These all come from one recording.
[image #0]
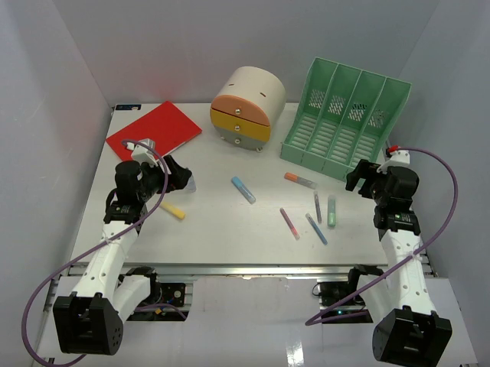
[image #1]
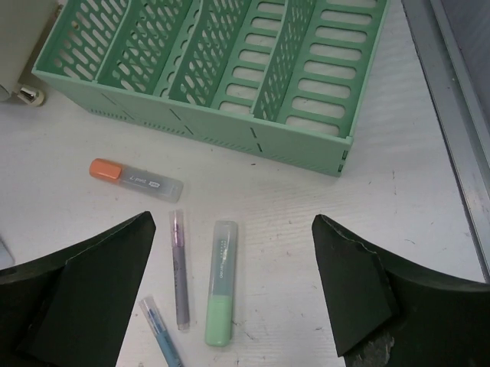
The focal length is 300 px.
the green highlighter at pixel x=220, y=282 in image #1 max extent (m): 0.118
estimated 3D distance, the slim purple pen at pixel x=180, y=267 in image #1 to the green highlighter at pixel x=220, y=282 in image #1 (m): 0.049
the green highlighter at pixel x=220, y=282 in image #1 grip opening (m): 0.024
